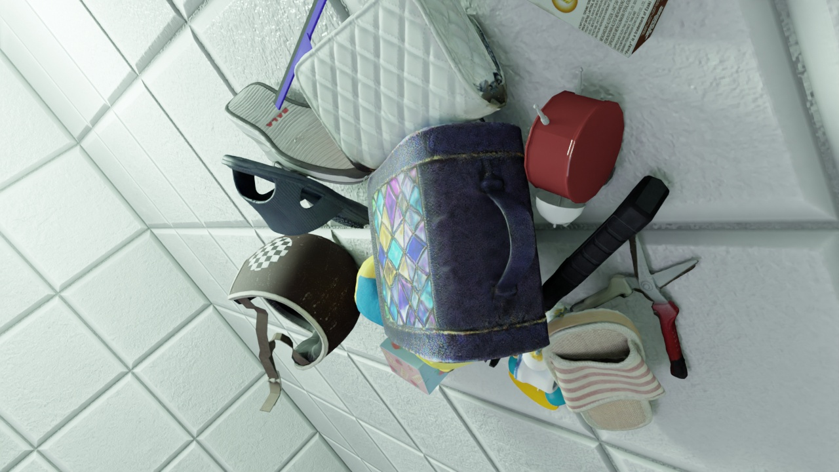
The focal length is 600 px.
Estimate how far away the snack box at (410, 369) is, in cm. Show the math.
Opposite edges: (380, 344), (442, 381)
Real size across the line of sight ≈ 12.2 cm
Size in pixels = sqrt((442 - 380)^2 + (381 - 344)^2) = 72 px
Depth = focal length * real size / size in pixels = 600 * 12.2 / 72 = 101.7 cm
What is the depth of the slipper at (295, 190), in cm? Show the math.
Opposite edges: (234, 182), (368, 223)
Real size across the line of sight ≈ 19.3 cm
Size in pixels = sqrt((368 - 234)^2 + (223 - 182)^2) = 140 px
Depth = focal length * real size / size in pixels = 600 * 19.3 / 140 = 82.7 cm
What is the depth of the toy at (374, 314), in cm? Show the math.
Opposite edges: (358, 269), (449, 371)
Real size across the line of sight ≈ 19.8 cm
Size in pixels = sqrt((449 - 358)^2 + (371 - 269)^2) = 137 px
Depth = focal length * real size / size in pixels = 600 * 19.8 / 137 = 86.7 cm
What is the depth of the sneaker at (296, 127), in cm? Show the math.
Opposite edges: (248, 84), (346, 185)
Real size across the line of sight ≈ 19.7 cm
Size in pixels = sqrt((346 - 248)^2 + (185 - 84)^2) = 141 px
Depth = focal length * real size / size in pixels = 600 * 19.7 / 141 = 83.8 cm
